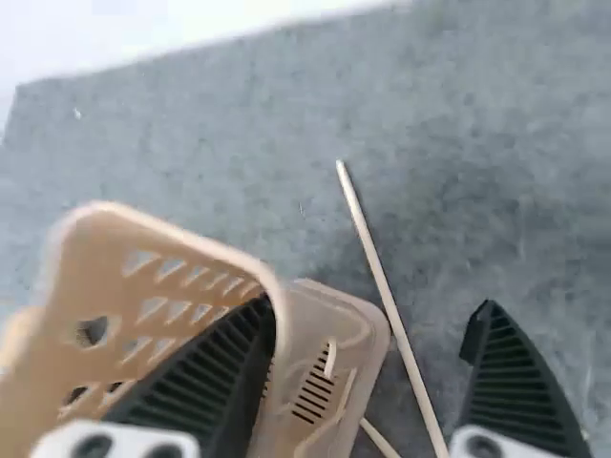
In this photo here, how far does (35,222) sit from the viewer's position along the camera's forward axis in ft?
1.386

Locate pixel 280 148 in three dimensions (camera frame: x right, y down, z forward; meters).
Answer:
(-0.025, -0.059, 0.311)

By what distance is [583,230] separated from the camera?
8.24 inches

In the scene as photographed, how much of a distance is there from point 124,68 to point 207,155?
0.540ft

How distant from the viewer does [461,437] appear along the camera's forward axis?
0.252ft

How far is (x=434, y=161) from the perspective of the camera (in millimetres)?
255

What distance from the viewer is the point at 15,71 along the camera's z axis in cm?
46.2

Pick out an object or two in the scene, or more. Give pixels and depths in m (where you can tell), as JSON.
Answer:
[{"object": "single chopstick", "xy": [376, 267], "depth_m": 0.255}, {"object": "basket", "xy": [143, 277]}, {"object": "grey counter", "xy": [477, 115], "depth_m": 0.250}]

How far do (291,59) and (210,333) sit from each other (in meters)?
0.272

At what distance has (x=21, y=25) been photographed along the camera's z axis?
39.5cm

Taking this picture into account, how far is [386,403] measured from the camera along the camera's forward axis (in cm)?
23.3

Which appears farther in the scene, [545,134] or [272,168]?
[272,168]

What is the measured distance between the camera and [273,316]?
0.118 m

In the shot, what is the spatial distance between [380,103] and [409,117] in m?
0.024

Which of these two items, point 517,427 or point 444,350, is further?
point 444,350

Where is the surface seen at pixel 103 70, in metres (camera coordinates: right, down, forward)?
(-0.216, -0.163, 0.441)

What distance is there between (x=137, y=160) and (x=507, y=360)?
353 mm

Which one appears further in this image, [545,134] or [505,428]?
[545,134]
